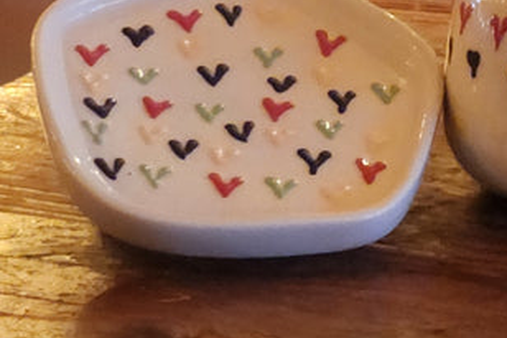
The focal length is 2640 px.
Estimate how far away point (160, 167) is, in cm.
78.1
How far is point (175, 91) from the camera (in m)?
0.80
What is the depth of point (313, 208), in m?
0.76
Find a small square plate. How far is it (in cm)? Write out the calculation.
Location: (234, 106)
Edge pixels: (37, 76), (432, 136)
Size in the image = sqrt((432 - 37)**2 + (136 - 76)**2) = 400 px
Actual size ~ 12.1 cm
Distance = focal length * actual size / size in the image = 2640 * 12.1 / 400 = 79.9 cm
